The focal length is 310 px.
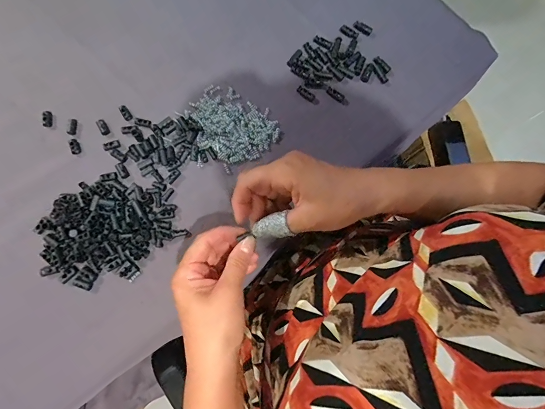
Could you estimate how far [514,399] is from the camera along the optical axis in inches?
6.29

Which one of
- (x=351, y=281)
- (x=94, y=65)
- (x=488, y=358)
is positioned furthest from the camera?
(x=94, y=65)

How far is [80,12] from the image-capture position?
1.405 ft

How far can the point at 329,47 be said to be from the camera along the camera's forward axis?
0.42 m

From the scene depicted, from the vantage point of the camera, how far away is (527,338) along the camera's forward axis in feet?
0.56

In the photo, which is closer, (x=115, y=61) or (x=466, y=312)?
(x=466, y=312)

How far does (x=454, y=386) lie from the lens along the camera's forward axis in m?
0.18

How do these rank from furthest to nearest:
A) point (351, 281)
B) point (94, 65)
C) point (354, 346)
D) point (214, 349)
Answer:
point (94, 65)
point (351, 281)
point (214, 349)
point (354, 346)

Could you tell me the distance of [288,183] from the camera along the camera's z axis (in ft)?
0.85

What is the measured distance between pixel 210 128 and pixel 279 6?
0.679 feet

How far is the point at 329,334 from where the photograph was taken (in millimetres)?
244

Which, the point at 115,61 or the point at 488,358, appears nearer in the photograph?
the point at 488,358

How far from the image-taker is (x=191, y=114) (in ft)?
1.27

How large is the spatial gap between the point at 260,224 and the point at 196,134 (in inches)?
6.13

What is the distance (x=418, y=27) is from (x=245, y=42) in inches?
11.79

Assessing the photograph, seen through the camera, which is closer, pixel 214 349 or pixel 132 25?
pixel 214 349

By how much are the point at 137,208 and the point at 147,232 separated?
0.097 feet

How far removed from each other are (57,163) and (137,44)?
0.19 m

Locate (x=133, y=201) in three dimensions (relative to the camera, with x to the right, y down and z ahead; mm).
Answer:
(-158, -4, 351)

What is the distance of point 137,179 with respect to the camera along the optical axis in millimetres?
367

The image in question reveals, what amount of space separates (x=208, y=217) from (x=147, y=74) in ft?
0.69

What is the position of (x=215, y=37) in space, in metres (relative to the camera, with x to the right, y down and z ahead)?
(-0.079, -0.231, 0.429)

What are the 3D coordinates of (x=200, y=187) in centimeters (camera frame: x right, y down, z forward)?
(-8.7, -2.1, 37.1)
